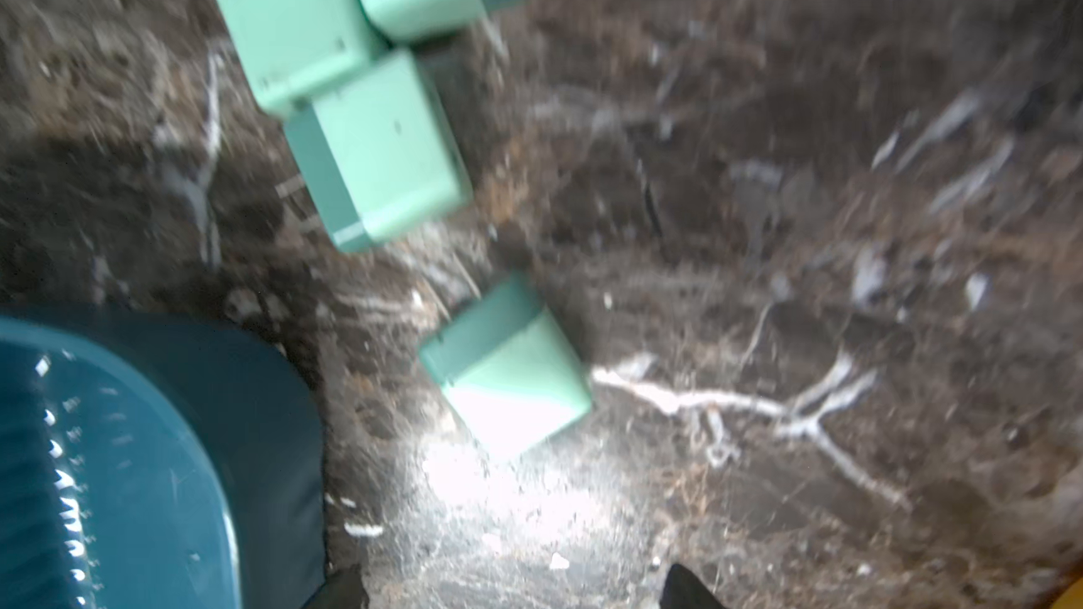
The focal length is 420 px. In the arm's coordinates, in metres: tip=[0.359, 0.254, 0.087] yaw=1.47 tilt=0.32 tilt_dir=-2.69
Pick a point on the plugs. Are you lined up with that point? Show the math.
Plugs: at (383, 150)
Where the gripper would land: (538, 446)
Gap right in the image ≈ -0.045 m
Gap up in the image ≈ 0.097 m
Image right, in the arm's axes = (cos(yaw), sin(yaw)) = (cos(1.47), sin(1.47)) = (0.101, 0.995)
Image up, in the arm's axes = (-sin(yaw), cos(yaw)) = (-0.995, 0.101)
Move = gap right × image right + gap up × image up = -0.045 × (0.101, 0.995) + 0.097 × (-0.995, 0.101) = (-0.101, -0.035) m
Target = tip + move = (0.359, 0.254) + (-0.101, -0.035) = (0.258, 0.219) m
Length of the move = √((-0.101)² + (-0.035)²) = 0.107 m
Lined up (within 0.02 m)? 0.107 ≥ 0.02, so no
